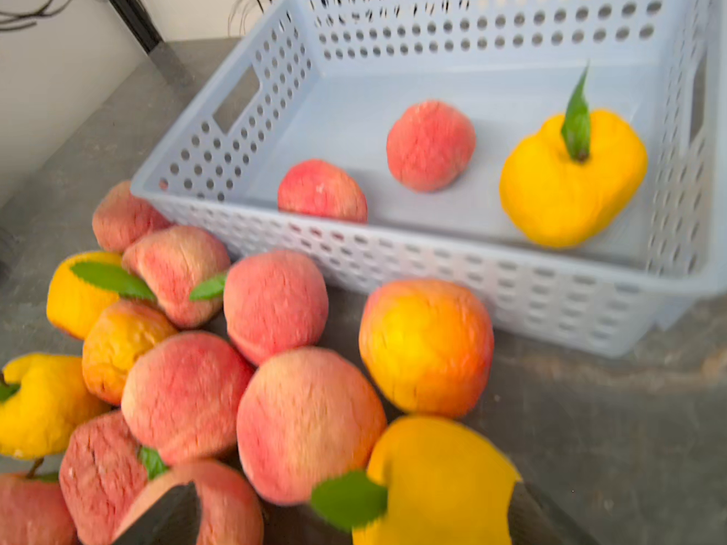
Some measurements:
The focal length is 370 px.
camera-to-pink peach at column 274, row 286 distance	20.6 cm
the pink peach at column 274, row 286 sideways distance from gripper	left by 4.5 cm
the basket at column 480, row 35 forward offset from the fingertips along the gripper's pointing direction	31.3 cm
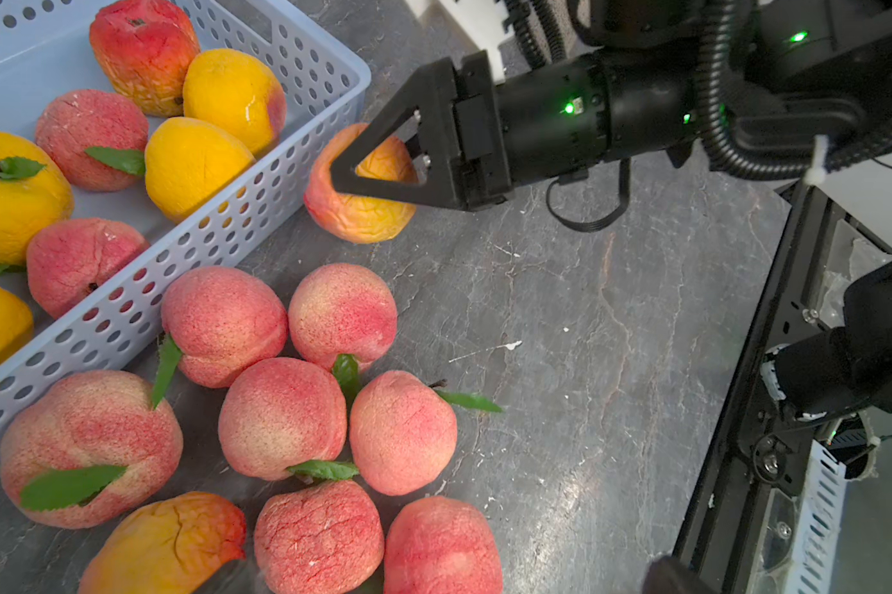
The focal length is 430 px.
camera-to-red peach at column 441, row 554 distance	22.9 cm
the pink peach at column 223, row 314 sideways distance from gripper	left by 12.6 cm
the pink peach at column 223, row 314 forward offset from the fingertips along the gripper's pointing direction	15.8 cm
